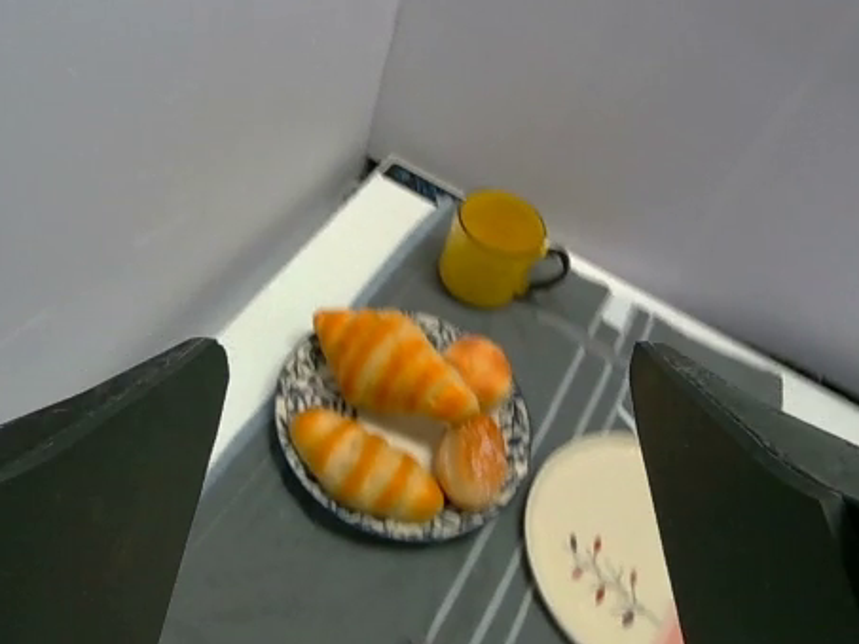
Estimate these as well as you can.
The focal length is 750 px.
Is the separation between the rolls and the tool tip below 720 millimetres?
yes
